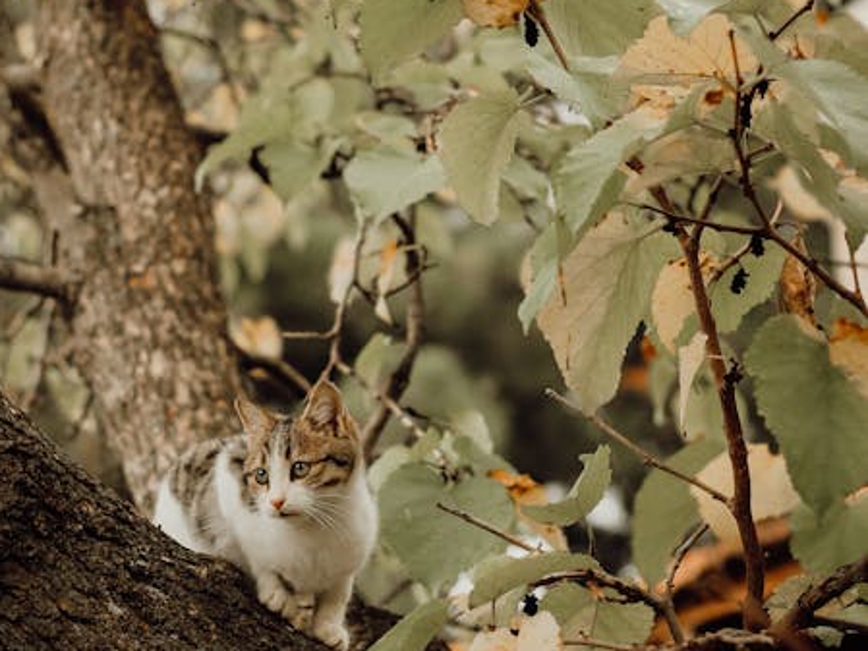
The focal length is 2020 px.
Taking its longest dimension, the bare branch at (x=638, y=449) measures about 0.4 feet.
The length of the thin twig at (x=731, y=437) is about 0.8 feet.
The real-world distance between the bare branch at (x=638, y=449) and the thin twig at (x=731, y=437) is approximately 0.2 feet.
The bare branch at (x=638, y=449) sits 4.0 feet from the camera.
